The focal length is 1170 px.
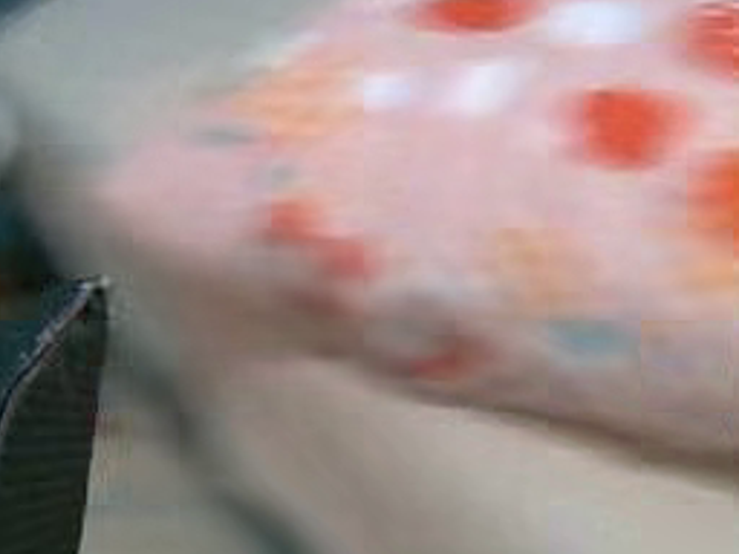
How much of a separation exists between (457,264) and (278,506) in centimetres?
34.9

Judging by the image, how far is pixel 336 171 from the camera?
2.245 feet

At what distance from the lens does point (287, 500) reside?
89.1 centimetres

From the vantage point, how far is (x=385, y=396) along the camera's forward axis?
0.718 meters

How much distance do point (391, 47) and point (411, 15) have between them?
0.116 feet

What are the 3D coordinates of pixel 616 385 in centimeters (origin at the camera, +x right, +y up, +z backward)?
(12.2, -5.2, -59.3)

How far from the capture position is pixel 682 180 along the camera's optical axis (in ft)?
1.906

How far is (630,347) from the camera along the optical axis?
1.896 feet

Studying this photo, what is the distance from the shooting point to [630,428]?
0.613 meters

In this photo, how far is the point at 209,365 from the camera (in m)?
0.908

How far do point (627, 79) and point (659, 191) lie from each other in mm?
83

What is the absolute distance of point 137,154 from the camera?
0.795m

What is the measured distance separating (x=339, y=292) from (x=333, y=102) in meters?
0.125

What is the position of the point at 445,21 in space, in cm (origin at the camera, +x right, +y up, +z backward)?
(4.9, 16.1, -73.6)

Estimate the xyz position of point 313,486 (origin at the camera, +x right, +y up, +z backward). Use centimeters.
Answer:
(-3.9, -14.3, -83.7)

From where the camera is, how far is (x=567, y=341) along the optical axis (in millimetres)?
597
